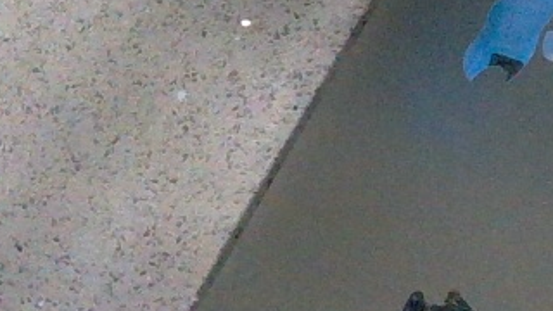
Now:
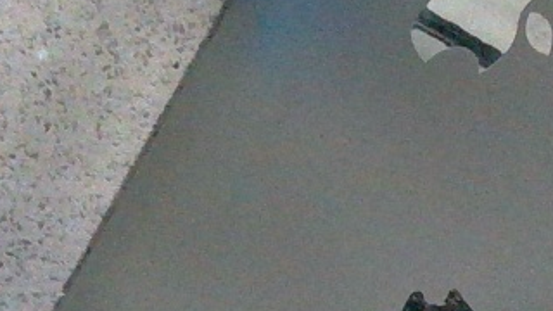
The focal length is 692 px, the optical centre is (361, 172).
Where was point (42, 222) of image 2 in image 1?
[179, 237]
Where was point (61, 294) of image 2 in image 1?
[195, 299]
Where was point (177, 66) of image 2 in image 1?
[296, 108]
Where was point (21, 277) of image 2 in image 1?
[161, 283]
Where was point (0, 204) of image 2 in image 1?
[144, 221]
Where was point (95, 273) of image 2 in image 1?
[226, 282]
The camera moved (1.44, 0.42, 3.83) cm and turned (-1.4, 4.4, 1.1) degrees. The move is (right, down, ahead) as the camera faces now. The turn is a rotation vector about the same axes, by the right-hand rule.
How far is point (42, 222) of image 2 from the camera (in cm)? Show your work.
Match in image 1: (179, 237)
Lens distortion: small
Without the rotation = (179, 237) rotated by (1.4, -4.4, -1.1) degrees = (123, 225)
Shift in x = 123 − 42 = 81 px
Pixels from centre = 123 − 361 = -238 px
Depth = (focal length × move right − pixels from centre × move ahead) / shift = (692 × 1.44 − (-238) × 3.83) / 81 = (996.48 − (-911.54)) / 81 = 1908.02 / 81 = 23.6 cm
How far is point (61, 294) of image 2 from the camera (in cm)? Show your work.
Match in image 1: (195, 299)
Lens distortion: small
Without the rotation = (195, 299) rotated by (1.4, -4.4, -1.1) degrees = (141, 288)
Shift in x = 141 − 61 = 80 px
Pixels from centre = 141 − 361 = -220 px
Depth = (focal length × move right − pixels from centre × move ahead) / shift = (692 × 1.44 − (-220) × 3.83) / 80 = (996.48 − (-842.6)) / 80 = 1839.08 / 80 = 23.0 cm
